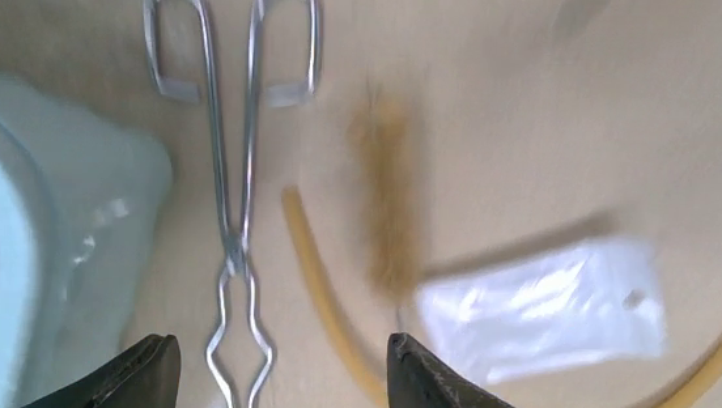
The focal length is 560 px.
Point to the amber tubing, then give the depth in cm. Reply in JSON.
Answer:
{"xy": [323, 305], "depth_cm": 26.6}

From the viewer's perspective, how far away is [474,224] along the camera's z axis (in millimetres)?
254

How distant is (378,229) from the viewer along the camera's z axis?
257mm

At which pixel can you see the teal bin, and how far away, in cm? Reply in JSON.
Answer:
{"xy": [16, 239], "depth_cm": 11.3}

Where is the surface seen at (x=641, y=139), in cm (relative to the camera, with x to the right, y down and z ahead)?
(11.4, -2.6, 24.2)

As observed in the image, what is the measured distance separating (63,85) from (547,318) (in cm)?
24.5

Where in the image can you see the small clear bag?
[539, 311]

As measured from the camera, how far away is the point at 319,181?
25.4cm

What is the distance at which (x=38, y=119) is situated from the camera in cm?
23.1

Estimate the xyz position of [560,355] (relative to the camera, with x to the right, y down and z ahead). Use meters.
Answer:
(0.091, 0.069, 0.261)

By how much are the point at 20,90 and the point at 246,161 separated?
0.359 ft

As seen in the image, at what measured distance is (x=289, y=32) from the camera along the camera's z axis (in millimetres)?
242

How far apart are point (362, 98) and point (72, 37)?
0.134m

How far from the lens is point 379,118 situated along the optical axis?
0.810 ft

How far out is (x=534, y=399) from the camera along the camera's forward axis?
0.269 metres

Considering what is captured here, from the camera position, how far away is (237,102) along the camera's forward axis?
24.9cm

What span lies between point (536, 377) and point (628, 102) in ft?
0.417

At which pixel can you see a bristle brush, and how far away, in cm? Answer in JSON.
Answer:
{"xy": [386, 207], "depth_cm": 25.5}

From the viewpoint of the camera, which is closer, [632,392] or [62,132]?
[62,132]

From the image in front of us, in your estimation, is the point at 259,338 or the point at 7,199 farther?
the point at 259,338

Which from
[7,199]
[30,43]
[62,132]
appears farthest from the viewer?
[30,43]
